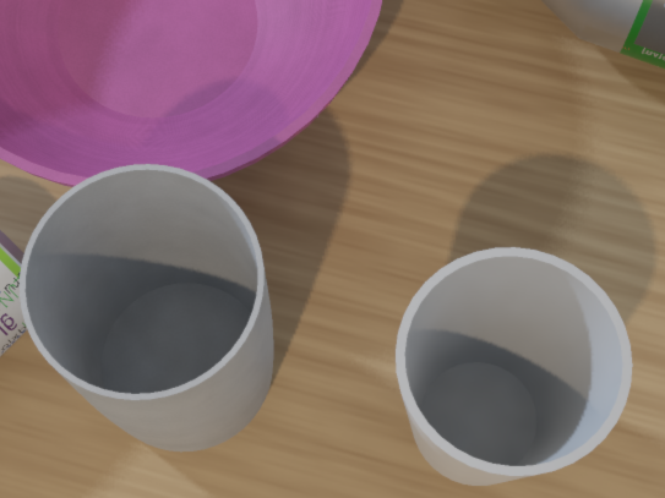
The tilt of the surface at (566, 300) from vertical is 6 deg.
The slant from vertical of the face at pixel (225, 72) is 90 deg.
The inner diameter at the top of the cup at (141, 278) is 7.4cm.
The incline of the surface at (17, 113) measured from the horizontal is 43 deg.
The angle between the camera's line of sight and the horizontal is 72 deg.
